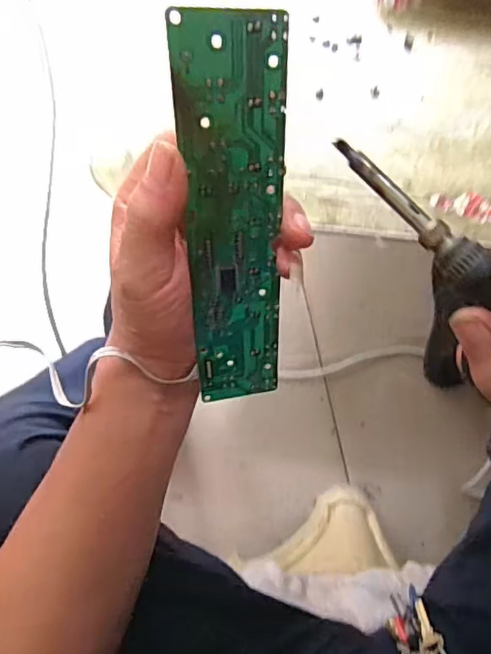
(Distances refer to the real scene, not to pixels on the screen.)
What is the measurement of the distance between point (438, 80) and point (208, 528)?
74.0cm

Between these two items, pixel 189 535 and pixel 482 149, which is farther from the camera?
pixel 189 535

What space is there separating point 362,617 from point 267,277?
454mm

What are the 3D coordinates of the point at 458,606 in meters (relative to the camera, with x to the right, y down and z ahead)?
(0.191, 0.247, 0.452)

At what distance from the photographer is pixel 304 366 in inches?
35.06

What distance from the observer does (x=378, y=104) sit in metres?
0.419

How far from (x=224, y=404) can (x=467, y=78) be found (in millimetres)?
611

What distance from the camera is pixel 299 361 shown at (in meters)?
0.891

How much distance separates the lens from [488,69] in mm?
411

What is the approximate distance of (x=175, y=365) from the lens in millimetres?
307

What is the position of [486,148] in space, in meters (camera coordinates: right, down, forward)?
(0.195, -0.142, 0.406)

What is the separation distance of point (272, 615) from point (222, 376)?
1.015ft

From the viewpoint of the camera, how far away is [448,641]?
45.8 cm

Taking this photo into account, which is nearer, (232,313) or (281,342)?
(232,313)

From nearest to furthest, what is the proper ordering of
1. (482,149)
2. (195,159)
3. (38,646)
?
(195,159) < (38,646) < (482,149)

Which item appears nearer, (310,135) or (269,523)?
(310,135)

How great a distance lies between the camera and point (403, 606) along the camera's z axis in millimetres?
531

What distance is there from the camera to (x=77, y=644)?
0.334 meters

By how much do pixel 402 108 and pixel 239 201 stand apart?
0.783 feet

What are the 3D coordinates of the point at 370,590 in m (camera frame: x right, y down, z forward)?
(0.145, 0.296, 0.588)

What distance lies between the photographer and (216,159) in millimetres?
238

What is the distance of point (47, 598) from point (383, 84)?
0.425 m

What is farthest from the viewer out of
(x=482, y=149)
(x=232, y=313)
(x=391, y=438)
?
(x=391, y=438)
